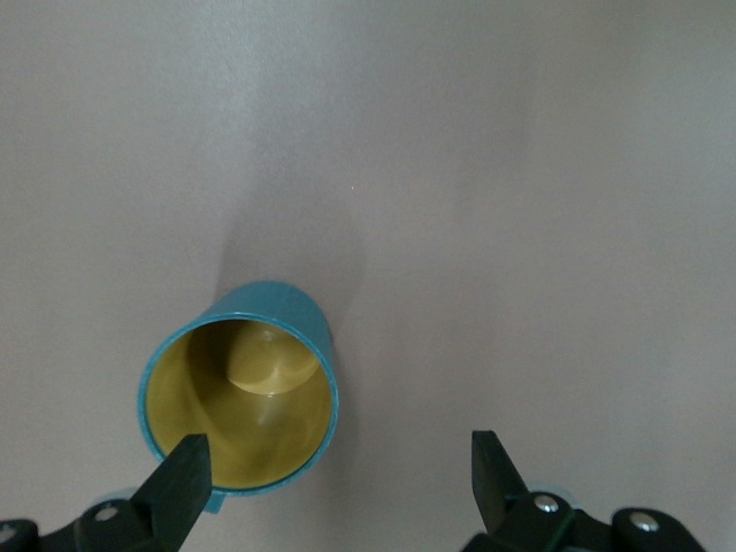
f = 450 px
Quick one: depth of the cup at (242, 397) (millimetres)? Roughly 267 mm.
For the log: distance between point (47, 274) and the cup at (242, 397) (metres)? Looks like 0.133 m.
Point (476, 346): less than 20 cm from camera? nope
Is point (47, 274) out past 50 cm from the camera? nope
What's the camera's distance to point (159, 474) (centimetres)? Roughly 12.1 cm.
